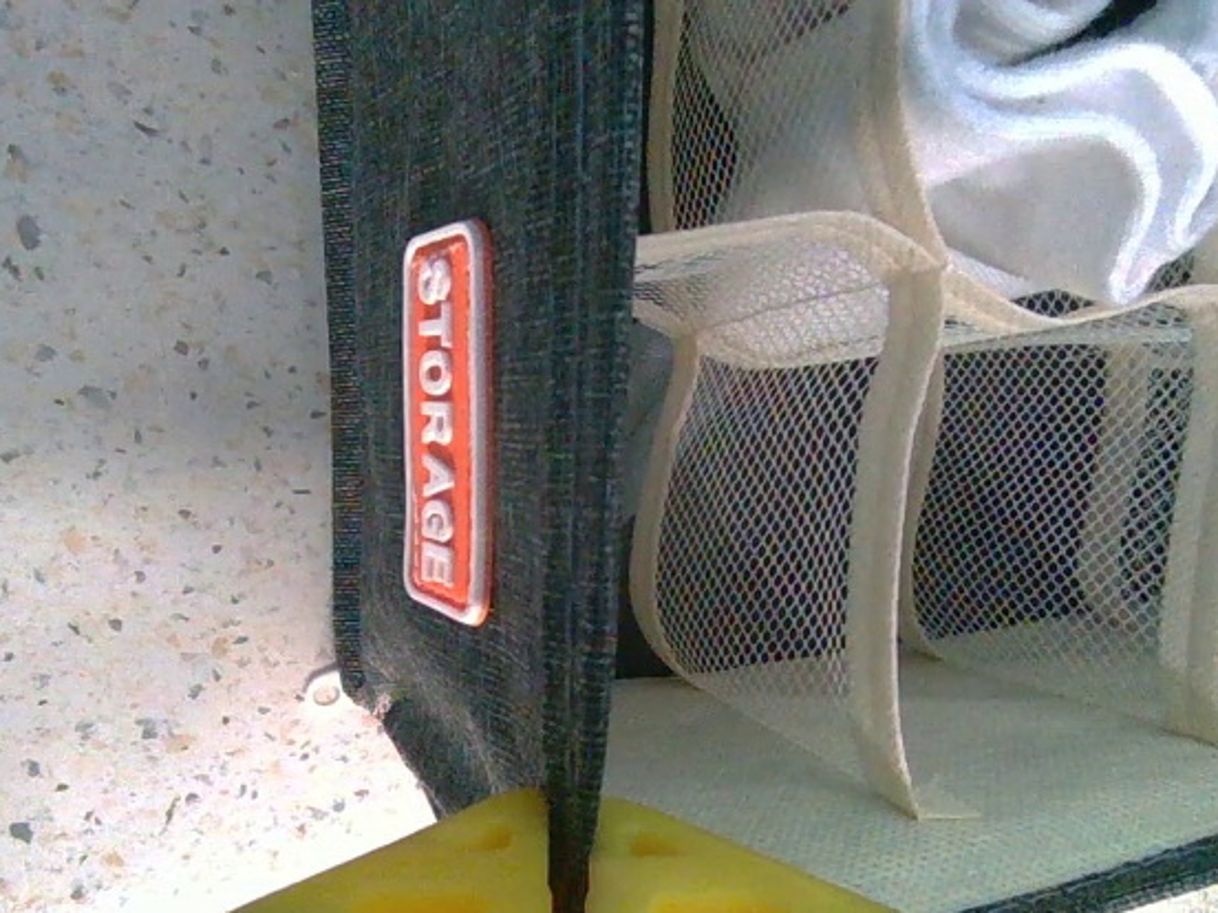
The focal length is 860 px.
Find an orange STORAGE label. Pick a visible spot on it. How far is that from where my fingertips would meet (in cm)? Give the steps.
Where the fingertips would meet: at (567, 843), depth ~ 9.3 cm
Orange STORAGE label: at (451, 259), depth ~ 10.5 cm
Ahead = object depth - fingertip depth = 10.5 - 9.3 = 1.2 cm
Right of the fingertips ~ -1.4 cm
Down from the fingertips ~ -6.7 cm
Distance = sqrt(ahead**2 + right**2 + down**2) = sqrt(1.2**2 + (-1.4)**2 + (-6.7)**2) = 6.9 cm
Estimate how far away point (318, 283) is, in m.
0.162
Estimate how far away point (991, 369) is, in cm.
20.2
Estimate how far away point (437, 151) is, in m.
0.110
